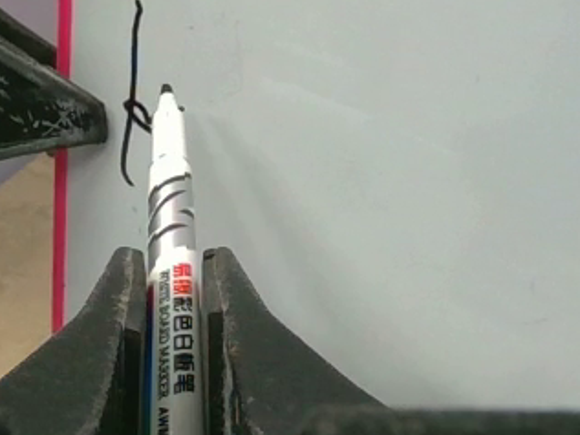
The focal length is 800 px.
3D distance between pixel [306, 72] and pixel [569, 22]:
64mm
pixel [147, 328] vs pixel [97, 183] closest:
pixel [147, 328]
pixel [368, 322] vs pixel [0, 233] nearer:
pixel [368, 322]
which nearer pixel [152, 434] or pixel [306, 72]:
pixel [152, 434]
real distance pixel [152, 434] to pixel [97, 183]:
162mm
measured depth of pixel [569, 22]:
165mm
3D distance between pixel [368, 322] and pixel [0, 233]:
592mm
